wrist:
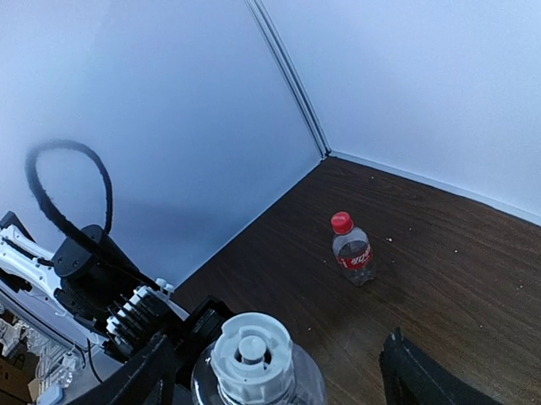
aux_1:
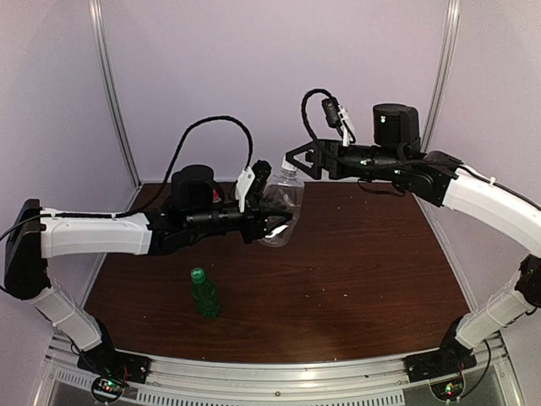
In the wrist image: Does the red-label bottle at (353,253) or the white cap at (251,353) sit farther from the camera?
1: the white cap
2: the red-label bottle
2
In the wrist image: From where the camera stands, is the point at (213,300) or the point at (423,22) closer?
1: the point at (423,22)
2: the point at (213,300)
2
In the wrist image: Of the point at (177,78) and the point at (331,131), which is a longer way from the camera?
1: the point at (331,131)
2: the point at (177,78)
1
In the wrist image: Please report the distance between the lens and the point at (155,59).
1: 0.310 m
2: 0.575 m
2
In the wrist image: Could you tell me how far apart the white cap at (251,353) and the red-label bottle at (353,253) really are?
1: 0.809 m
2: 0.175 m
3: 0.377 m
3
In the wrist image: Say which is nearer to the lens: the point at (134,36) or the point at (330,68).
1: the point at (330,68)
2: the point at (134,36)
2
